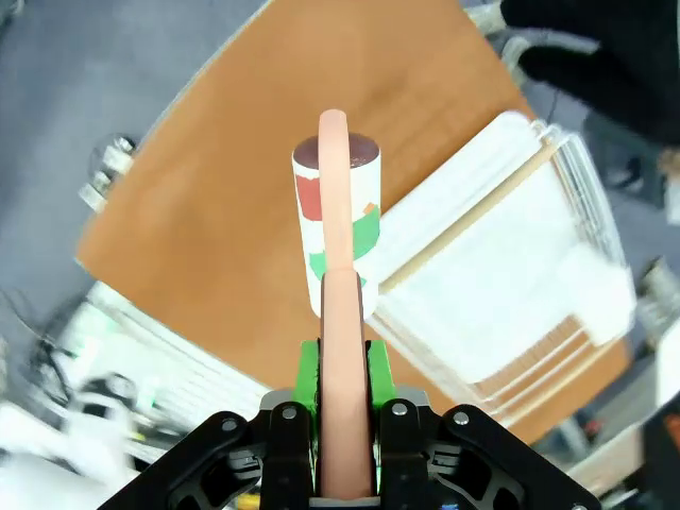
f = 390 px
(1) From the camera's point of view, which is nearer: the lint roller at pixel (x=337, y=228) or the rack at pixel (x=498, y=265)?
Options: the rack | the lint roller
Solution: the lint roller
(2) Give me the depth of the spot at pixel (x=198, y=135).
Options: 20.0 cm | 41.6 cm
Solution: 41.6 cm
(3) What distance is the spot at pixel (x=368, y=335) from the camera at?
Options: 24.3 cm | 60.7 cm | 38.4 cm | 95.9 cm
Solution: 60.7 cm
